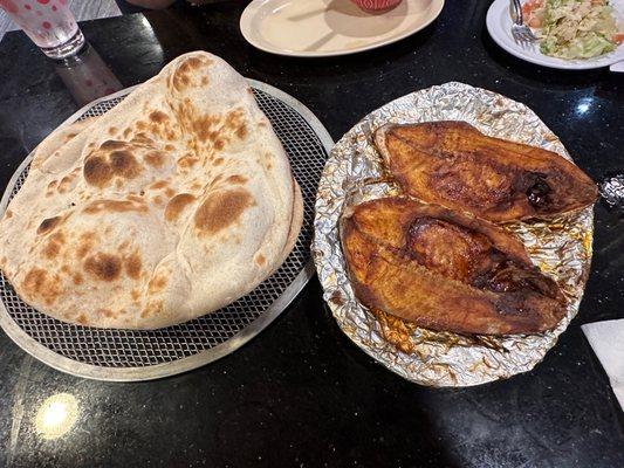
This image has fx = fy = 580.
In three-dimensional space, how far apart are the aluminum foil at (537,239) and the grilled fish fillet at (446,270)?
Answer: 11 cm
camera to the grilled fish fillet at (446,270) distance pls
Answer: 52 cm
Taking 120 cm as the threshold, is the aluminum foil at (537,239) beyond it from the camera?
Answer: no
What distance is pixel (446,69) from the camera at?
Answer: 75 cm
What's the range from the camera to pixel (383,140)?
Answer: 59 cm
I'd like the distance from the camera to pixel (552,187).
Answer: 54 cm
Determine whether pixel (554,372) is positioned at a distance of less than 90 cm from the camera.
Answer: yes
